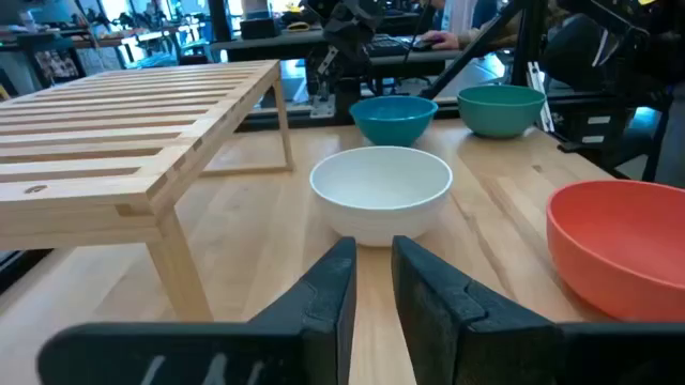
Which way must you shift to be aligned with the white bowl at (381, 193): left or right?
right
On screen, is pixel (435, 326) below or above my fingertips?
below
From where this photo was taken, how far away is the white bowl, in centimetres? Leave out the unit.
43.9
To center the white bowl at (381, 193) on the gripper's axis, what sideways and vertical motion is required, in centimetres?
right 3.4, down 9.1
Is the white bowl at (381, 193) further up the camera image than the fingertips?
yes
